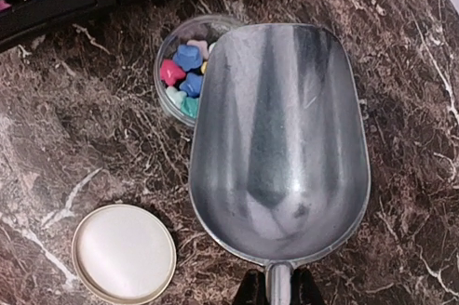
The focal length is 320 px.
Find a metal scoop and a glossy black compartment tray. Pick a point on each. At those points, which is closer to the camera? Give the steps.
Metal scoop: pixel (279, 165), depth ≈ 11.4 cm
Glossy black compartment tray: pixel (29, 18), depth ≈ 16.9 cm
Depths: 11.4 < 16.9
Closer: metal scoop
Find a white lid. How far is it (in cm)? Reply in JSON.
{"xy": [122, 245], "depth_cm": 22.1}
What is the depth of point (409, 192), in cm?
34.6
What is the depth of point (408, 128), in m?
0.358
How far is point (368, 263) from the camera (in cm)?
31.1
